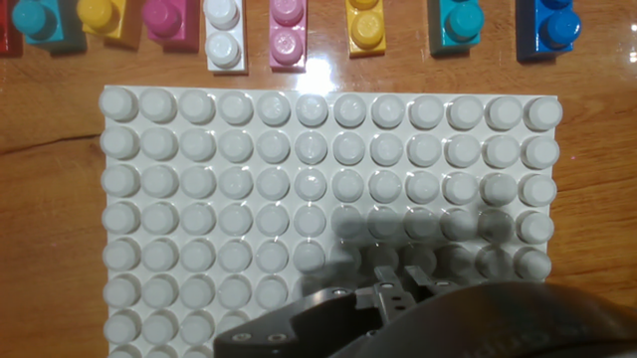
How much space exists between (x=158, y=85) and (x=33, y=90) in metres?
0.111

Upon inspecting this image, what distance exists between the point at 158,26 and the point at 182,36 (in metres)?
0.022

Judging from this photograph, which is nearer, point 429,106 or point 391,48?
point 429,106

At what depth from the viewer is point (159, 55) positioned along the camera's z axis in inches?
15.78

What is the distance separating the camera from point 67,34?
1.202 feet

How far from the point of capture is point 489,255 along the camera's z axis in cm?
38.1

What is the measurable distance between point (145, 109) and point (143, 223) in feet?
0.306

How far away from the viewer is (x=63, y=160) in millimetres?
407

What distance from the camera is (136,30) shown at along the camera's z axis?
39.0 cm

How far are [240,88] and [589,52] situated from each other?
0.312 metres

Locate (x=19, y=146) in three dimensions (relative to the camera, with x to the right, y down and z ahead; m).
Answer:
(-0.274, -0.031, 0.405)

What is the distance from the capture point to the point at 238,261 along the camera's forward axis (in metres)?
0.379

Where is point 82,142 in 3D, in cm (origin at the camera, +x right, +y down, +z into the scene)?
(-21.8, -3.5, 40.6)

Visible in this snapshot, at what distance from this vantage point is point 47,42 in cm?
36.5

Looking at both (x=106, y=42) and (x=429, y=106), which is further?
(x=106, y=42)

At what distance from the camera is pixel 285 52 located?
0.365m

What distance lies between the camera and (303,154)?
1.222 feet

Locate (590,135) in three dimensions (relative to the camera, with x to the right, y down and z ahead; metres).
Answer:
(0.239, -0.041, 0.406)

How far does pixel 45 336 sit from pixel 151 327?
121 millimetres

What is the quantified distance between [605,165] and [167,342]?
16.47 inches
